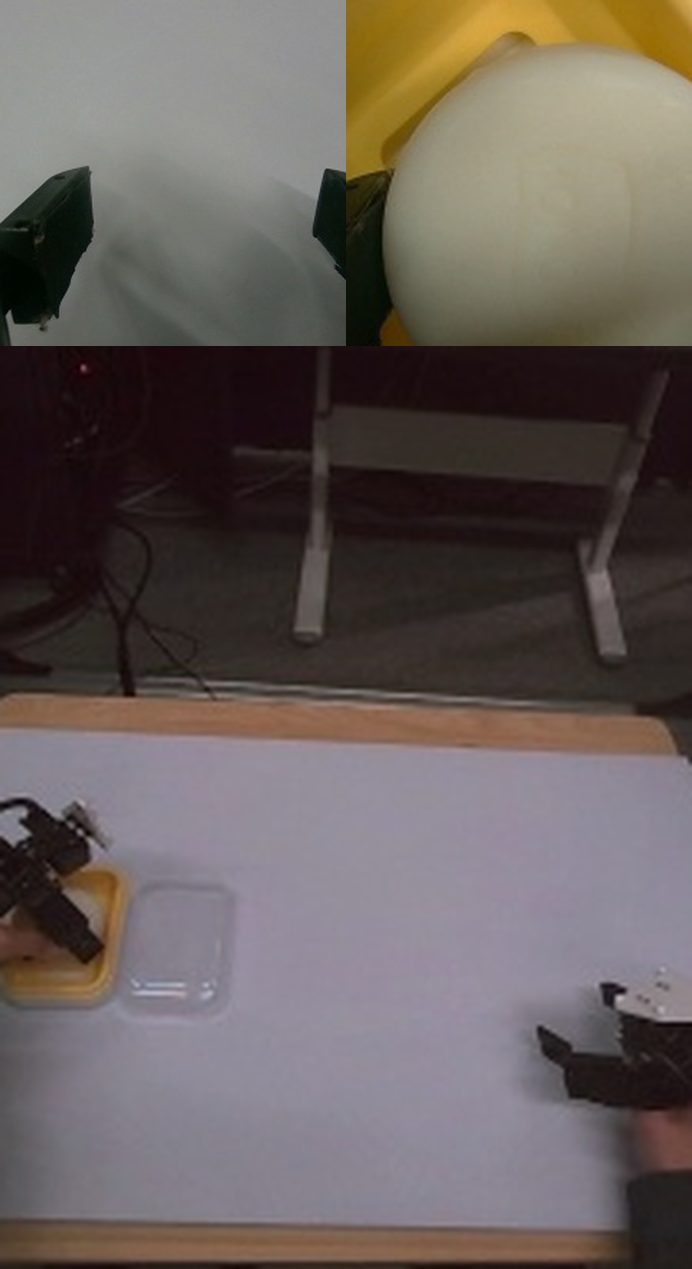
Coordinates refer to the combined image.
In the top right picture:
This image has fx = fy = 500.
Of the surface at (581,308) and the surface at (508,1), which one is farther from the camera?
the surface at (508,1)
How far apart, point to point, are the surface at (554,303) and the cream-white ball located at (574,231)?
1.1 cm
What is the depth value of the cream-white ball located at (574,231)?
6.9 cm
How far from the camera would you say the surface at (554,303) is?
7.0 cm
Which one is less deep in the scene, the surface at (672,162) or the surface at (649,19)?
the surface at (672,162)
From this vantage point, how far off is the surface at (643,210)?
6.8 cm
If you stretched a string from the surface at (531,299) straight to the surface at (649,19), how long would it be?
5.9 cm
